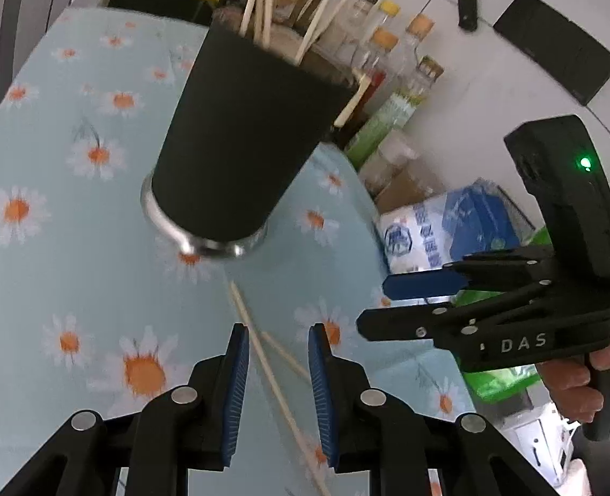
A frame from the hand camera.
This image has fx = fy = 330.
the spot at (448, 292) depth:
0.213 m.
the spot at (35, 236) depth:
0.179 m.
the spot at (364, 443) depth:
0.066 m.
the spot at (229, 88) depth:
0.167 m.
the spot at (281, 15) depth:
0.567 m.
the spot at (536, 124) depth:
0.120 m.
